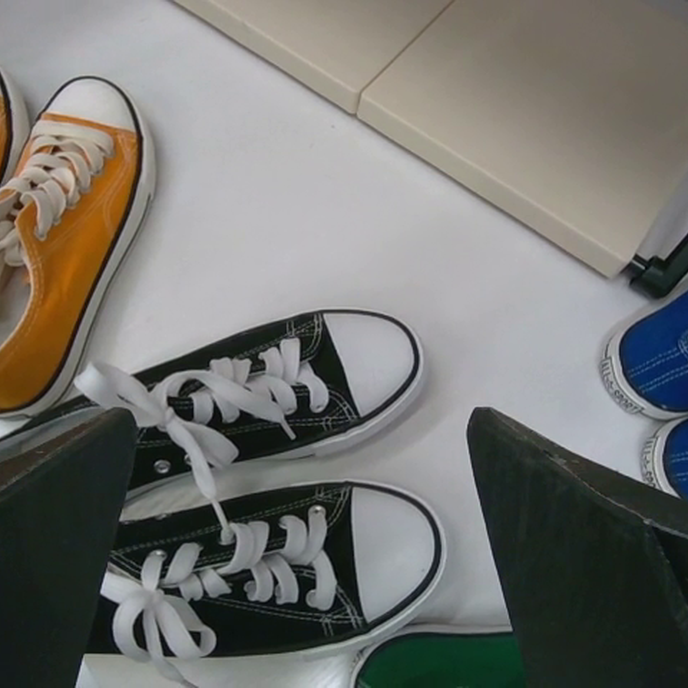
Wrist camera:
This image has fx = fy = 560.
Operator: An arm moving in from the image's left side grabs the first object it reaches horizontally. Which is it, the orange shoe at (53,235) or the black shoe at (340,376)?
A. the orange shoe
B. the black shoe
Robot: A
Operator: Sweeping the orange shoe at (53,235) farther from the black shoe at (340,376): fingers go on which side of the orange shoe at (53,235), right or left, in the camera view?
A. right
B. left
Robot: A
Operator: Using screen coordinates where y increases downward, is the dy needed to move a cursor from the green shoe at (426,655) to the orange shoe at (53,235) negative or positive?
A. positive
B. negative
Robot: B
